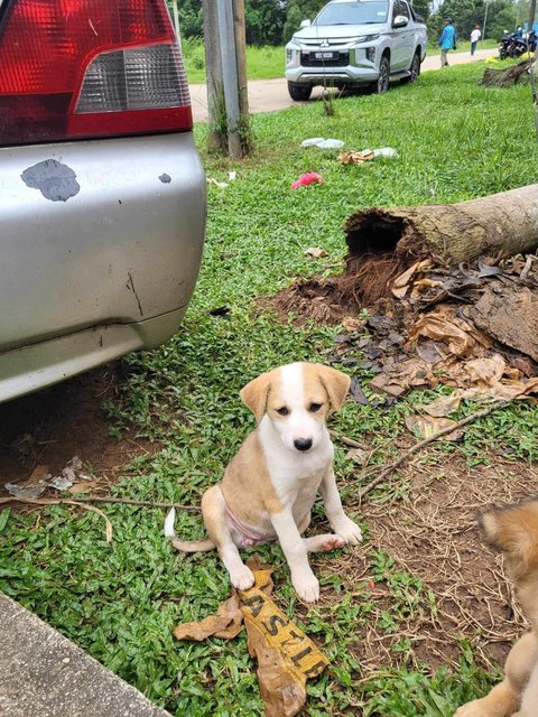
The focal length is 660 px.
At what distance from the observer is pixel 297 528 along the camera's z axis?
2789mm

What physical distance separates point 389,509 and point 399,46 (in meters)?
17.9

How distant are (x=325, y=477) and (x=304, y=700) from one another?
35.4 inches

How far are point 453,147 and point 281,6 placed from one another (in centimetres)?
3751

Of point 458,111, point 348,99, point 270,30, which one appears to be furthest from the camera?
point 270,30

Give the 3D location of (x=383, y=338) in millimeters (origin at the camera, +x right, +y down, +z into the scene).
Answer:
(734, -125, 4250)

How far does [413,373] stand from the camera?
3.91 m

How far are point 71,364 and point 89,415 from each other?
3.32 ft

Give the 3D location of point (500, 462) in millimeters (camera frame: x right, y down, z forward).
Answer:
(1134, 508, 3258)

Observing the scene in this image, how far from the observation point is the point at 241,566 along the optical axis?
2623mm

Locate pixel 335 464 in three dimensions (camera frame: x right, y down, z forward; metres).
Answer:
(0.33, 0.52, 3.24)

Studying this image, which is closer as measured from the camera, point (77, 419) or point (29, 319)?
point (29, 319)

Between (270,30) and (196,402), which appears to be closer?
(196,402)

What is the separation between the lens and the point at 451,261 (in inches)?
179

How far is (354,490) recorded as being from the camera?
3.11 meters

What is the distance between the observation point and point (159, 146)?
255cm

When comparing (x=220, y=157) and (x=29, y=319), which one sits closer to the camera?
(x=29, y=319)

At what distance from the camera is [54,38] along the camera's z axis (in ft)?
7.20

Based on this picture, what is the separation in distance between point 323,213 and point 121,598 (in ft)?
16.7

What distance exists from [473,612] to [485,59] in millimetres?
32483

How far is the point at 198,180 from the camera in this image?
2.64 meters

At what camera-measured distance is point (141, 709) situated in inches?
69.6

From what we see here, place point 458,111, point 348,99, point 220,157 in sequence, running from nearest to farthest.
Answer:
point 220,157
point 458,111
point 348,99
